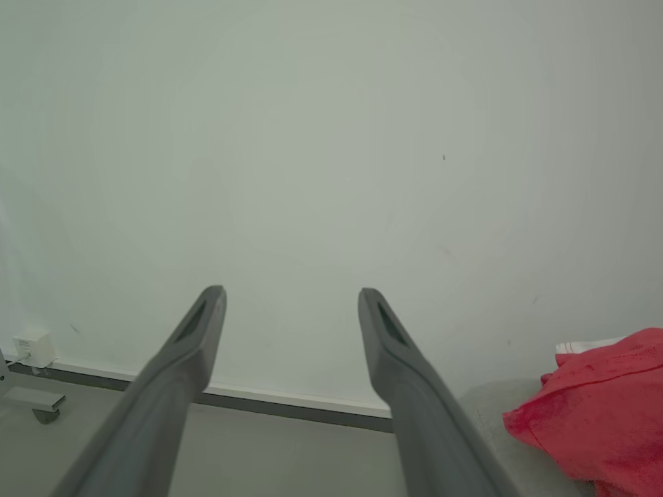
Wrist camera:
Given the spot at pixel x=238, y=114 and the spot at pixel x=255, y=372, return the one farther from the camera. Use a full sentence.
Looking at the spot at pixel x=238, y=114 and the spot at pixel x=255, y=372, the one further back is the spot at pixel x=255, y=372.
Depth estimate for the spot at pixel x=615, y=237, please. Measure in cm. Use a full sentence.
The camera is separated from the spot at pixel x=615, y=237 by 58.3 cm.
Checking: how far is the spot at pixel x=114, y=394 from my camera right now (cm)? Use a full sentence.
From the viewpoint of this photo, the spot at pixel x=114, y=394 is 82.7 cm away.
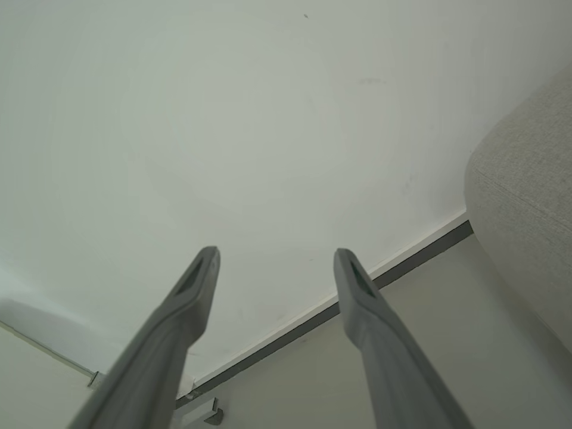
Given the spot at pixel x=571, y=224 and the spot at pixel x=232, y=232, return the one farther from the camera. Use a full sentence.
Looking at the spot at pixel x=571, y=224 and the spot at pixel x=232, y=232, the one further back is the spot at pixel x=232, y=232.
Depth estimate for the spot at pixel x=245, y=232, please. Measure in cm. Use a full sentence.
The camera is separated from the spot at pixel x=245, y=232 by 71.1 cm.
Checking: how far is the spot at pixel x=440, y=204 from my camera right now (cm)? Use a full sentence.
From the viewpoint of this photo, the spot at pixel x=440, y=204 is 66.7 cm away.
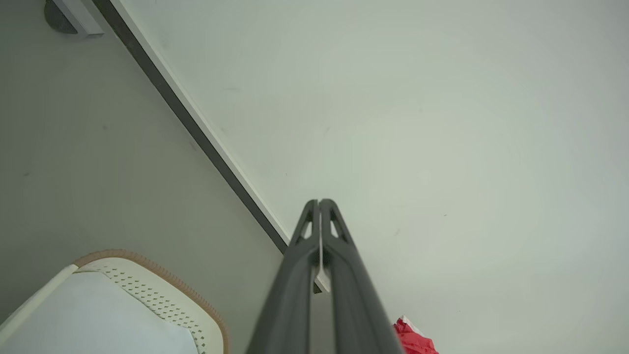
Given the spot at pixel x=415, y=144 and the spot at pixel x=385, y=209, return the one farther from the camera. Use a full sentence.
Looking at the spot at pixel x=415, y=144 and the spot at pixel x=385, y=209, the one further back is the spot at pixel x=385, y=209.
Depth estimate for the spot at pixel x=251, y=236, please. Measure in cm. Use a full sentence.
The camera is separated from the spot at pixel x=251, y=236 by 80.0 cm.
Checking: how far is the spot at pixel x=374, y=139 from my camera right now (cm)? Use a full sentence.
From the viewpoint of this photo, the spot at pixel x=374, y=139 is 64.5 cm away.
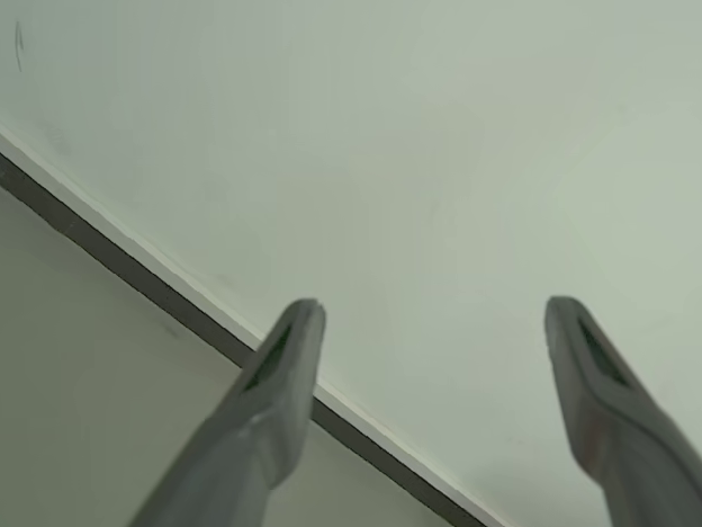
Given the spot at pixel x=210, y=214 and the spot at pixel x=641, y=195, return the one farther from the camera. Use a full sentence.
Looking at the spot at pixel x=210, y=214 and the spot at pixel x=641, y=195, the one further back is the spot at pixel x=210, y=214.
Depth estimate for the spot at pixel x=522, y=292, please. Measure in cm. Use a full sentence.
The camera is separated from the spot at pixel x=522, y=292 by 69.5 cm.
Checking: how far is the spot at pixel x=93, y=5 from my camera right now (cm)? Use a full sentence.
From the viewpoint of this photo, the spot at pixel x=93, y=5 is 61.9 cm away.
